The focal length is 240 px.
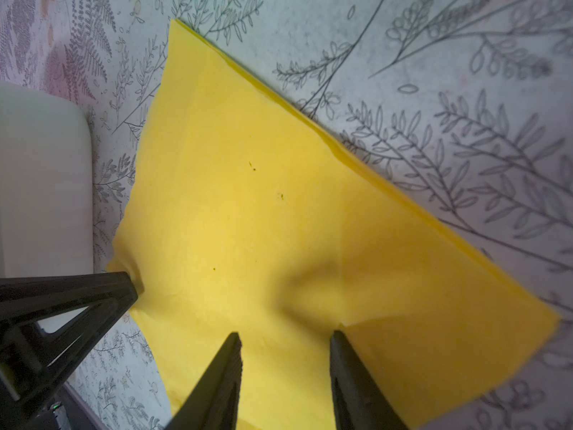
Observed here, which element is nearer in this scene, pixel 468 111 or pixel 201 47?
pixel 468 111

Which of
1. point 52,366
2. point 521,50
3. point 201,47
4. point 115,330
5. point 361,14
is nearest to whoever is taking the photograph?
point 521,50

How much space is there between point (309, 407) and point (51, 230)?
0.801 feet

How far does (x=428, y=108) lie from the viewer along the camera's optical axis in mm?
73

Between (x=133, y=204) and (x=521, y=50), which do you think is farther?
(x=133, y=204)

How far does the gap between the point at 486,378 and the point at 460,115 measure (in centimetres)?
7.2

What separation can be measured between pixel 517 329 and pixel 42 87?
19.19 inches

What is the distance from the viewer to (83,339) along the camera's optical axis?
0.523 feet

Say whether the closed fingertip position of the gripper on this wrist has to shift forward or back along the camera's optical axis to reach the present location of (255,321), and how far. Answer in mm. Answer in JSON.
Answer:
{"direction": "forward", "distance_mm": 23}

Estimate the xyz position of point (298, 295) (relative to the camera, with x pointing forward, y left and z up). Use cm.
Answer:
(10.3, -0.5, -3.2)

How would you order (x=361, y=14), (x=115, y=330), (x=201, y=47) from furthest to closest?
1. (x=115, y=330)
2. (x=201, y=47)
3. (x=361, y=14)

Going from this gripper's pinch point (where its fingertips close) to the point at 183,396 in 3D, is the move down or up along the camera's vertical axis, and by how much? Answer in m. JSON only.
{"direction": "down", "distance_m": 0.067}

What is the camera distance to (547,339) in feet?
0.21

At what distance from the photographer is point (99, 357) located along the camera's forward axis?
10.52 inches

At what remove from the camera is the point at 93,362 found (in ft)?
0.93

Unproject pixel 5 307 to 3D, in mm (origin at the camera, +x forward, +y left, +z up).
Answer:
(131, 153, -47)

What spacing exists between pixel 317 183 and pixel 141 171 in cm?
14.0

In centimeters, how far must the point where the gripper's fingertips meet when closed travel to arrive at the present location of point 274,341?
2.0

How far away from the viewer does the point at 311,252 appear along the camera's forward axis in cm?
9.8

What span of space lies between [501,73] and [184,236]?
149 millimetres

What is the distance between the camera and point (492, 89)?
6.4 cm

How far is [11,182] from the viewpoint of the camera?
0.18 m

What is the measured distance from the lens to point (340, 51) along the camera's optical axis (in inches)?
3.39

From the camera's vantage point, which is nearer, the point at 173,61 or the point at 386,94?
the point at 386,94

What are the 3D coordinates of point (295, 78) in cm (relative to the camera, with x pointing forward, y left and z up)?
(9.8, -0.4, 5.2)

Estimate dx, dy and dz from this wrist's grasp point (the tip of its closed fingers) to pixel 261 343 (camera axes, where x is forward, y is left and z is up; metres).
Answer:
(0.023, 0.011, -0.010)

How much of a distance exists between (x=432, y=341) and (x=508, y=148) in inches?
2.23
